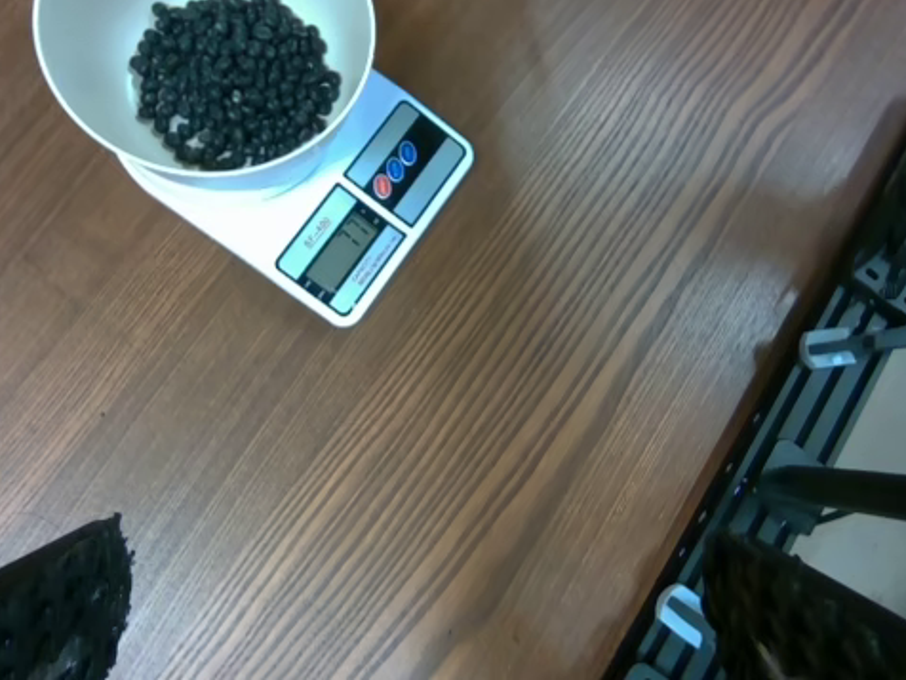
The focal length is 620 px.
Which way is the bowl located at (67, 90) from the hand, and how far along each of the hand's axes?

left 177 mm, up 50 mm, forward 250 mm

